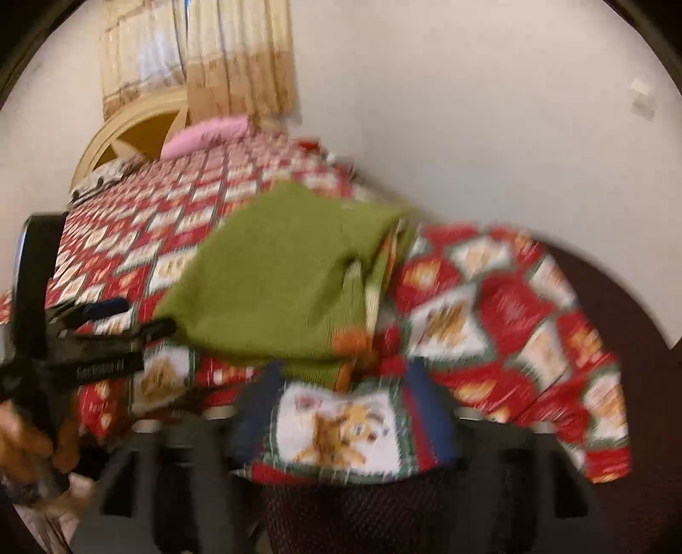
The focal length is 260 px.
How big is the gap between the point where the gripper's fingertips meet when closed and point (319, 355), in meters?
0.045

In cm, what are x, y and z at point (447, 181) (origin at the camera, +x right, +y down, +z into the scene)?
(56.3, -61.7, 125.7)

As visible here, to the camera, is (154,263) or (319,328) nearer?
(319,328)

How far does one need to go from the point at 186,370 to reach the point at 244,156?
0.917m

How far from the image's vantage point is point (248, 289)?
0.229 meters

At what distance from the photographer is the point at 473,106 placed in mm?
866

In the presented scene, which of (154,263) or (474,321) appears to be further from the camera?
(154,263)

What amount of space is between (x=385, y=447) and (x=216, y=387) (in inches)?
5.69

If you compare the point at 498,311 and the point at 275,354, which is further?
the point at 498,311

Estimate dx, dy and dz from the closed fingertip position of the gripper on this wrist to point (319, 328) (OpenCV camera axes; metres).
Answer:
(-0.018, -0.013, 0.052)

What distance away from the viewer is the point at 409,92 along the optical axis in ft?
3.848

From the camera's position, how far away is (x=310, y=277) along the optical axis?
0.717ft

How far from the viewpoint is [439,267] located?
0.969 ft

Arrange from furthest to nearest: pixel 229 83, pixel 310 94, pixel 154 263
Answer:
pixel 310 94, pixel 229 83, pixel 154 263

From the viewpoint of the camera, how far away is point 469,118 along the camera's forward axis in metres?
0.922

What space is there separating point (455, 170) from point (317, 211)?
1.173m

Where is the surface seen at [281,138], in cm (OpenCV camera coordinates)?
(-34.4, -86.8, 123.9)

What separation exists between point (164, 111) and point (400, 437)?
2.173 meters

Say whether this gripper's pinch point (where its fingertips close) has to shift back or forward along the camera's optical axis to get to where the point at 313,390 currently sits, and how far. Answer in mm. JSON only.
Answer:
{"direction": "forward", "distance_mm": 48}

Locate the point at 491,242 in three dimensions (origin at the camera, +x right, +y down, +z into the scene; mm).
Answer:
(215, -77, 335)

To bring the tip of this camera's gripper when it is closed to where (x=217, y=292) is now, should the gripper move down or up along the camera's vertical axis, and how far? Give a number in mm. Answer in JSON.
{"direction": "up", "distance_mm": 39}

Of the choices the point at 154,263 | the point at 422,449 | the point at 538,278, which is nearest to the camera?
the point at 422,449

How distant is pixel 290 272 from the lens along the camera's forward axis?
0.766 feet

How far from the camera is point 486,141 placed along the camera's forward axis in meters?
0.907

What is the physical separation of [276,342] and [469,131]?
4.253 feet

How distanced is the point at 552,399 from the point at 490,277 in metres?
0.150

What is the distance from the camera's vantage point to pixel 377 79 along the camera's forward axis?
4.416ft
